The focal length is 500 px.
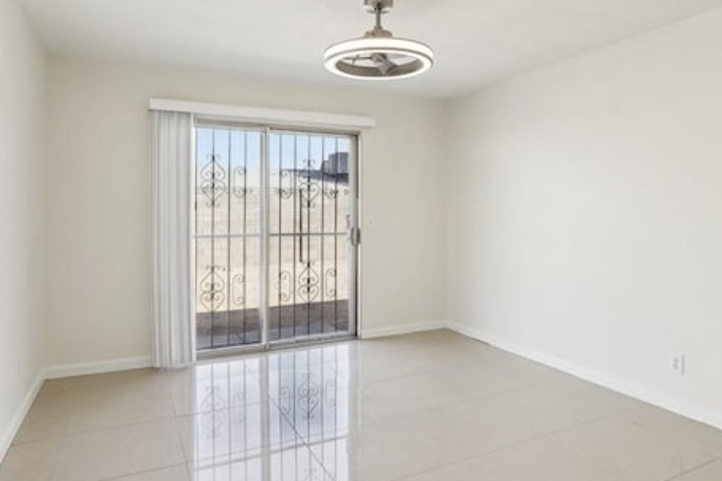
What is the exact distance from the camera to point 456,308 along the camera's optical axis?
528 cm

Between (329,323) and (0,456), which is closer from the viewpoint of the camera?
(0,456)

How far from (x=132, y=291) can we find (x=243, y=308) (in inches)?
37.5

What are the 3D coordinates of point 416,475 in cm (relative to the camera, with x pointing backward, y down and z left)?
(-252, 114, -27)

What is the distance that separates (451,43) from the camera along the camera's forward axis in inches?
136

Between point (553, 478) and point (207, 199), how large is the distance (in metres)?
3.29

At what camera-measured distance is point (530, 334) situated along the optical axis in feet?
14.3

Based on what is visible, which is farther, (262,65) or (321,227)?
(321,227)

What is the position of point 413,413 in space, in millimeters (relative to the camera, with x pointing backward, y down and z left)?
(-3250, 1094, -335)

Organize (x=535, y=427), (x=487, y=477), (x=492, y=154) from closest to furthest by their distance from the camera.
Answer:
1. (x=487, y=477)
2. (x=535, y=427)
3. (x=492, y=154)

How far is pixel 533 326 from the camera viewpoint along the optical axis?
431 cm

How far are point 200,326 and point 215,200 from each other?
1.12m

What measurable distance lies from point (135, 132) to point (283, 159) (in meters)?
1.27

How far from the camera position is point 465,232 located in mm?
5068

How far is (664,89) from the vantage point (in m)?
3.15

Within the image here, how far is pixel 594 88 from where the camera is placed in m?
3.62

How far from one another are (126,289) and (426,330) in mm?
2916

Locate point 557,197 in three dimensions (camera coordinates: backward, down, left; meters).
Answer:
(-4.01, -0.35, -1.60)

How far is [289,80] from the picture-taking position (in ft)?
14.5

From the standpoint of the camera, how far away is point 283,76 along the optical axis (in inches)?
171

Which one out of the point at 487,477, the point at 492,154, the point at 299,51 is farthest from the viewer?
the point at 492,154

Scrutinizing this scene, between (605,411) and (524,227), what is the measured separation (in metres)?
1.64

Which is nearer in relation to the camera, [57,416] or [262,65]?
[57,416]
